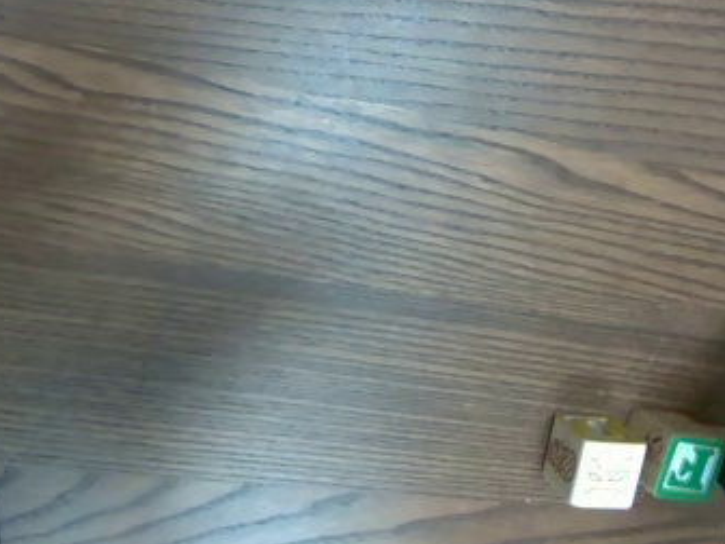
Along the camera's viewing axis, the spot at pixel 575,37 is 28.6 cm out.
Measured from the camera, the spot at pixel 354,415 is 30.0 cm away.
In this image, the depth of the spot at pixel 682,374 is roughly 33.2 cm.
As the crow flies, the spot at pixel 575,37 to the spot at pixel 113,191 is 19.2 cm.
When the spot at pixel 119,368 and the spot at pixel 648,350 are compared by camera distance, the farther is the spot at pixel 648,350.
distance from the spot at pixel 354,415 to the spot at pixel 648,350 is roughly 14.0 cm
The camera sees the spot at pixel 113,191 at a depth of 25.9 cm.
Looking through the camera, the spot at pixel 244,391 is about 28.7 cm away.
